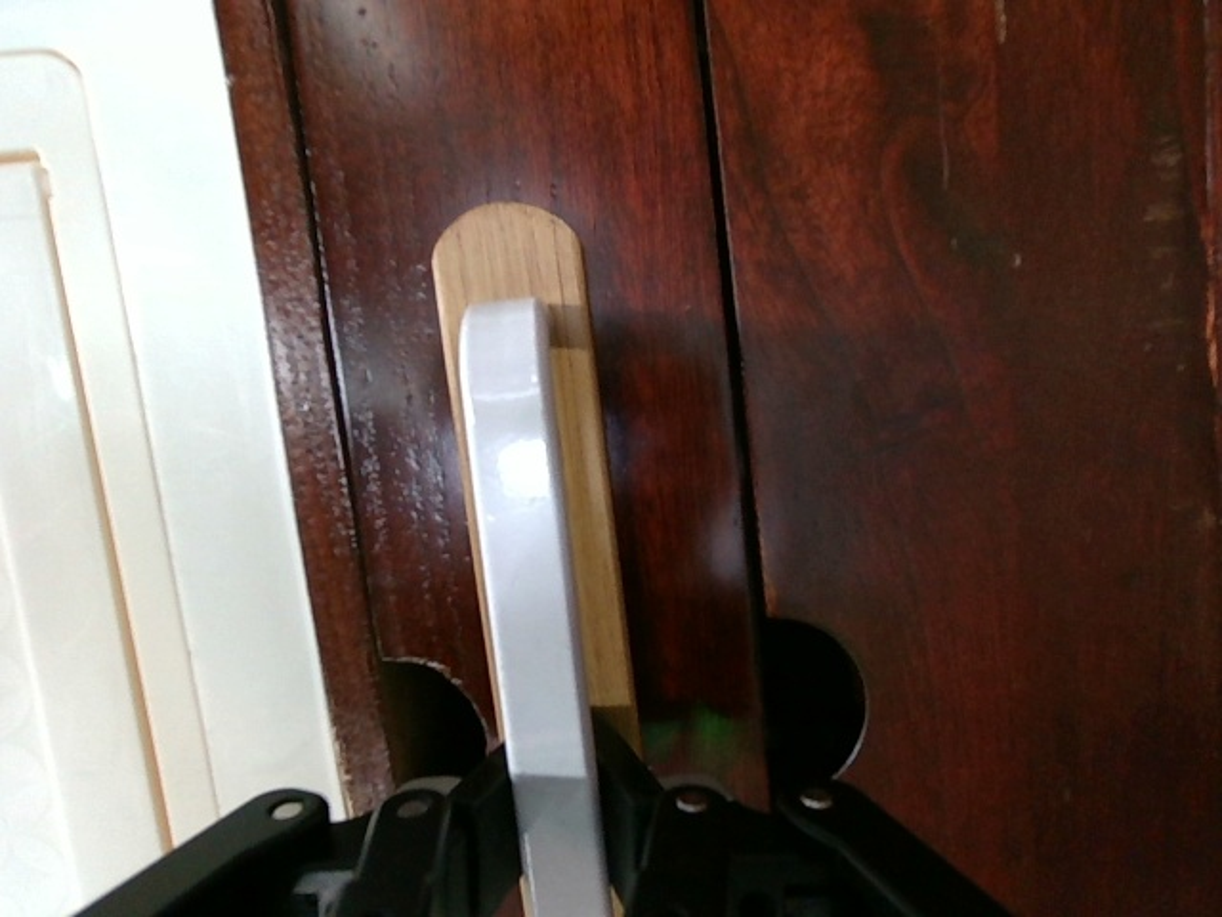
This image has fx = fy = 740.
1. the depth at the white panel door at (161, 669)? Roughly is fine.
0.16 m
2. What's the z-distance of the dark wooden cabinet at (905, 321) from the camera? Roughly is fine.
0.15 m
